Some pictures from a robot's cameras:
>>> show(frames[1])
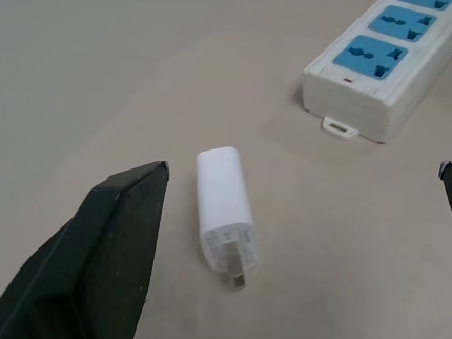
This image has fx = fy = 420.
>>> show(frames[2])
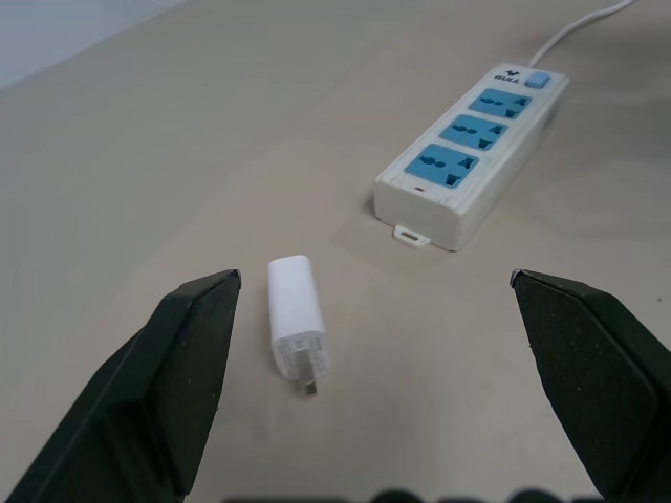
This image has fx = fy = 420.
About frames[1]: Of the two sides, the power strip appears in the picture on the right.
